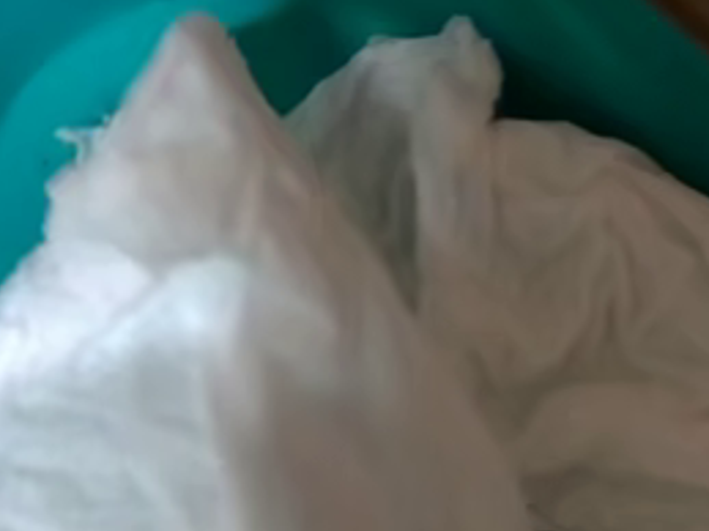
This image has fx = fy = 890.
### how far is the point at <546, 318> from the point at <61, 395> in real life
Give it in cm. Just the number.
5.1

### What distance is there between the point at <557, 168> and the point at <603, 398>? Give it in cm. Just the number.
2.3

### Along the viewing direction, how far away is the point at <557, 168>? Give it in cm. Just the number.
8.3

### Please estimate how far the point at <349, 392> lies from the point at <469, 461>. Give it in cm. Just the number.
1.3

### Could you estimate how far the point at <469, 461> is from the camera? Give it in cm. Just the number.
8.2

### Tell me the distance from the camera to the point at <546, 318>. Give it in cm. Just the number.
8.4

### Report the depth value at the point at <61, 395>. Give it in cm. Just the number.
9.6

